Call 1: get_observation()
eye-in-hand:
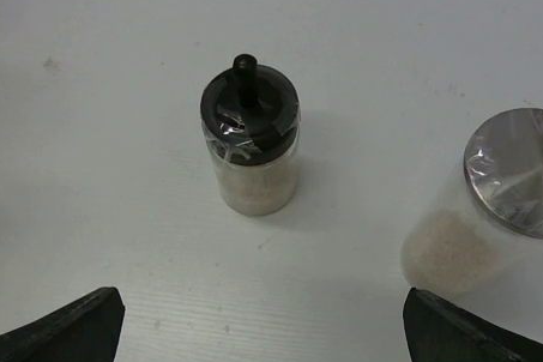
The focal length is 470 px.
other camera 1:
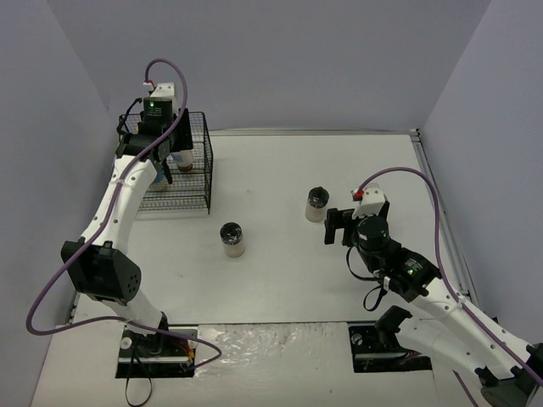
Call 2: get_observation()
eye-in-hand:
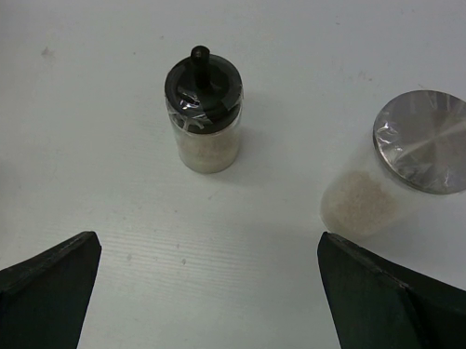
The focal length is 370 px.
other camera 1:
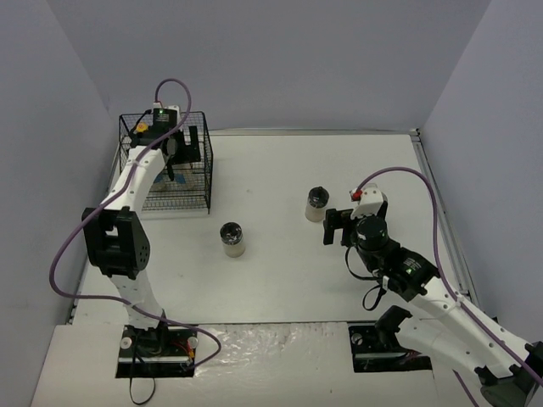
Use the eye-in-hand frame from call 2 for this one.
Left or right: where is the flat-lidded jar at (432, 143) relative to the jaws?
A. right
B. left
A
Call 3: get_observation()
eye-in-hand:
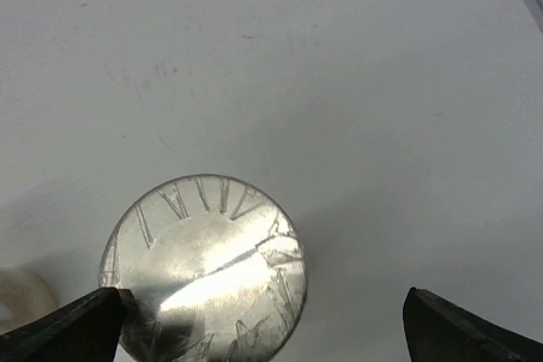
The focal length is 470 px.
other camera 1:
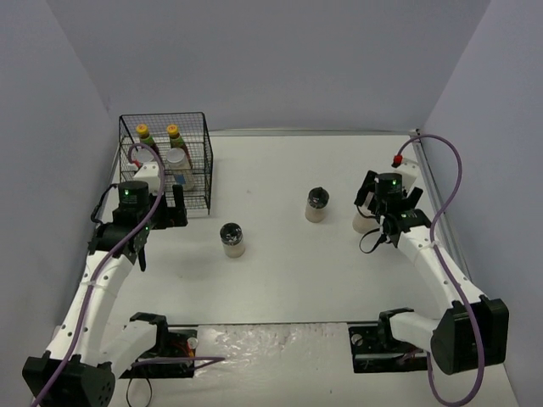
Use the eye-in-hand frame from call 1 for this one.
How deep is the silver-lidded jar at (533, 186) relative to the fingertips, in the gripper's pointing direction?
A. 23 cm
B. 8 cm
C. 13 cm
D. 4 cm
B
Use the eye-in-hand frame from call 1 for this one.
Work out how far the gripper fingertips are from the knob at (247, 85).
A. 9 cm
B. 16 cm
B
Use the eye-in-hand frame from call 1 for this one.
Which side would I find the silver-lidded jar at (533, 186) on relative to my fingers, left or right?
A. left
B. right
B
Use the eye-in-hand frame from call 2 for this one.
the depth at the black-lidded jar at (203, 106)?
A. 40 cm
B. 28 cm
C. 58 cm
B
